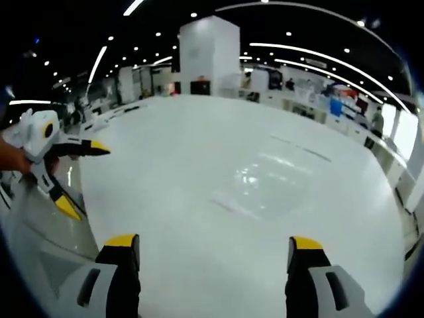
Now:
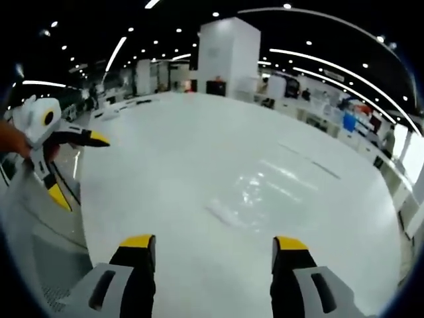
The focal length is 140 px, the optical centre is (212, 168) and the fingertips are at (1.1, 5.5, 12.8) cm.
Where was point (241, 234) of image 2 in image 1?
[246, 221]
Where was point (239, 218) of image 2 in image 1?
[242, 206]
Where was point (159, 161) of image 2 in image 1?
[158, 163]
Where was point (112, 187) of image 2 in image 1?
[116, 193]
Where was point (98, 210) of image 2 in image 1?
[105, 217]
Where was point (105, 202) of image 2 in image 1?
[111, 208]
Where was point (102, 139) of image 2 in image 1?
[102, 147]
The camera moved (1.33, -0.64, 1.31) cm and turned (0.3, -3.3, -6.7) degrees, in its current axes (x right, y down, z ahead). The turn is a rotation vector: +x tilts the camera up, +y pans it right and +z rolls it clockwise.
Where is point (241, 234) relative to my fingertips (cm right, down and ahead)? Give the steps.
In image 1: (246, 221)
Lens distortion: small
With the camera's turn undone = (246, 221) rotated by (-0.3, 3.3, 6.7) degrees = (248, 227)
Parallax in x = 248 - 241 = 7 px, too small to triangulate
Depth by eye ≈ 18.7 cm
Right of the camera ≈ 4.2 cm
Down from the camera ≈ 9.6 cm
Offset = (right, down, depth) - fingertips = (4.2, 9.6, 18.7) - (1.1, 5.5, 12.8) = (3.1, 4.1, 5.9) cm
Would the fingertips close on that exact spot? no
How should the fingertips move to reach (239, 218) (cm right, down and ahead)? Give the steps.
In image 1: (242, 206)
Lens distortion: small
With the camera's turn undone = (242, 206) rotated by (-0.3, 3.3, 6.7) degrees = (246, 211)
Parallax in x = 246 - 239 = 7 px, too small to triangulate
Depth by eye ≈ 21.0 cm
Right of the camera ≈ 4.3 cm
Down from the camera ≈ 7.9 cm
Offset = (right, down, depth) - fingertips = (4.3, 7.9, 21.0) - (1.1, 5.5, 12.8) = (3.2, 2.4, 8.2) cm
Would the fingertips close on that exact spot? no
